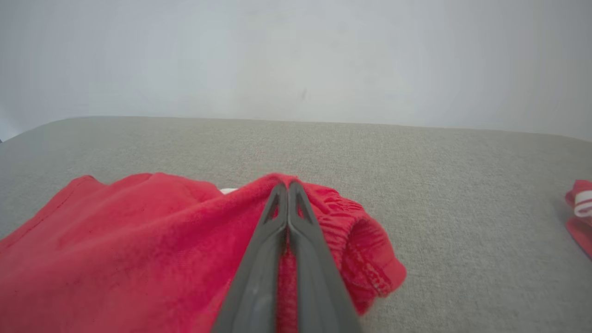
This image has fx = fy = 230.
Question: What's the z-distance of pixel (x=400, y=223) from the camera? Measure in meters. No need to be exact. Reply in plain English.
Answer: From the lens, pixel (x=400, y=223) is about 0.18 m away.

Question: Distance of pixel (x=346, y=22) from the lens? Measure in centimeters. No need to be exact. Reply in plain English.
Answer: Measured from the camera, pixel (x=346, y=22) is 42 cm away.

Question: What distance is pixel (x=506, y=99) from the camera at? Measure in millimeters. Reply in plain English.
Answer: Seen from the camera, pixel (x=506, y=99) lies at a depth of 431 mm.

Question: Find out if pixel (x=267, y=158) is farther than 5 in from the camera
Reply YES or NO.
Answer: YES

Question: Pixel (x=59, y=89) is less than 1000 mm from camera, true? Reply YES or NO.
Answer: YES

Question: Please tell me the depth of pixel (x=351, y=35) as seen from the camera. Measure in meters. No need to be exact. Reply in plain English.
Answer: Relative to the camera, pixel (x=351, y=35) sits at a depth of 0.43 m.

